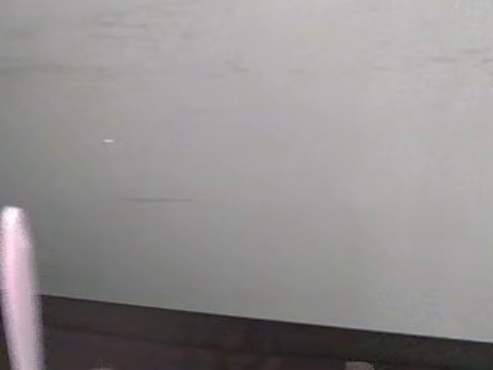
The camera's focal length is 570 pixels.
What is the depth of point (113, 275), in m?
0.904
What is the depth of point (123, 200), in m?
0.836
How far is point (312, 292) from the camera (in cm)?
80.9
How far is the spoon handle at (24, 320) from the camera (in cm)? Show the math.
True size ~ 1.3 cm
Edge pixels: (4, 323), (41, 318)
Size in the image = sqrt((41 - 4)**2 + (323 - 318)**2) = 37 px
Distance from the camera = focal length * true size / size in the image = 570 * 1.3 / 37 = 20.0 cm
